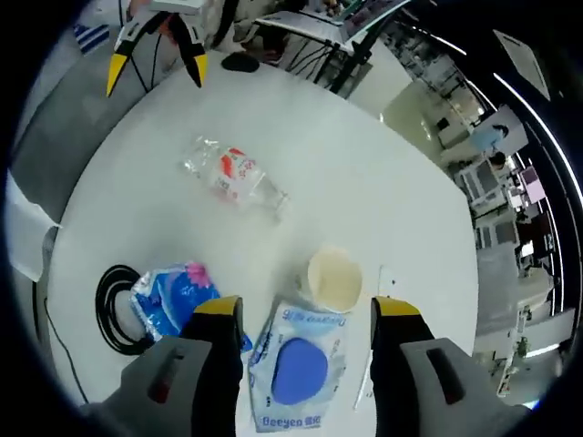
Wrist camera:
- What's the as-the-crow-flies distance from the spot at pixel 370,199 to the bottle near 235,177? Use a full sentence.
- Measured in 3D, the distance from the spot at pixel 370,199 to the bottle near 235,177 is 264 millimetres.
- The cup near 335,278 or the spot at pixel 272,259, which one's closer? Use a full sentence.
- Between the spot at pixel 272,259 and the cup near 335,278, the one more in the foreground is the cup near 335,278.
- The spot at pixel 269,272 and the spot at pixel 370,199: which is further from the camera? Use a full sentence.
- Of the spot at pixel 269,272 and the spot at pixel 370,199, the one with the larger depth is the spot at pixel 370,199.
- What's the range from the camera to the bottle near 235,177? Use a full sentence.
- The bottle near 235,177 lies at roughly 219 millimetres from the camera.
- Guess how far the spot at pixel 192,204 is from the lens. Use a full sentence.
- Along the camera's viewing axis, the spot at pixel 192,204 is 235 millimetres out.
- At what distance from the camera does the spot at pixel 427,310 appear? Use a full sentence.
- Looking through the camera, the spot at pixel 427,310 is about 327 millimetres away.
